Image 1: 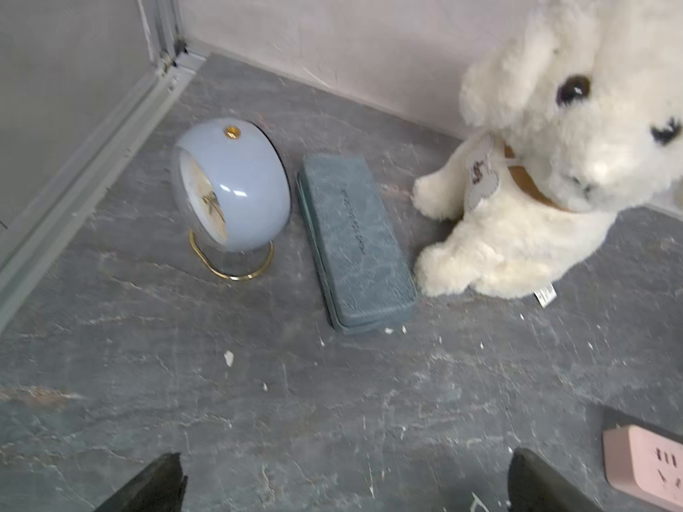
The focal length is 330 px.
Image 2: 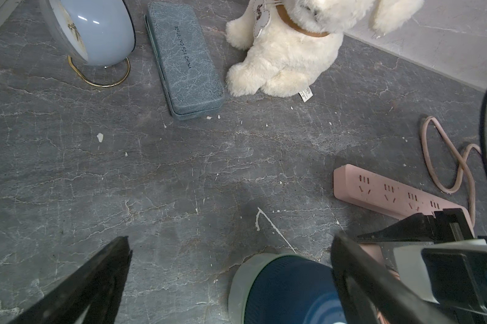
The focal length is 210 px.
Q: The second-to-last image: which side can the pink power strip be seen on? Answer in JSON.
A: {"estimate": "right"}
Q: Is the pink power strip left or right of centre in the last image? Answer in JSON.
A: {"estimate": "right"}
